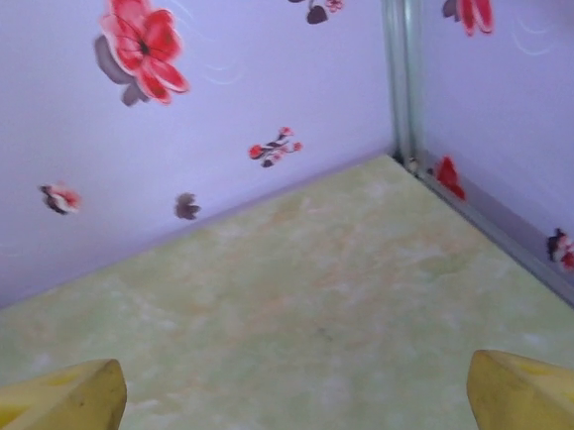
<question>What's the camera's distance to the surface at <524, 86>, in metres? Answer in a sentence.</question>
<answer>The surface at <524, 86> appears at a camera distance of 0.335 metres.</answer>
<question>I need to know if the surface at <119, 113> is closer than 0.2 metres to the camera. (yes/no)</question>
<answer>no</answer>
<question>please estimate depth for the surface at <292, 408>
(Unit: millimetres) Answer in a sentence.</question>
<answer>Relative to the camera, the surface at <292, 408> sits at a depth of 295 millimetres.</answer>
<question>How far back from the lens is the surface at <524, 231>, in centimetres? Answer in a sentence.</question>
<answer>The camera sees the surface at <524, 231> at a depth of 40.4 centimetres.</answer>
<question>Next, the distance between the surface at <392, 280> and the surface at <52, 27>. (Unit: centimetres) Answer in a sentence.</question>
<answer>The distance from the surface at <392, 280> to the surface at <52, 27> is 40.3 centimetres.</answer>
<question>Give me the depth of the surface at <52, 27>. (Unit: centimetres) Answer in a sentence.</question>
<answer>The surface at <52, 27> lies at roughly 36.7 centimetres from the camera.</answer>
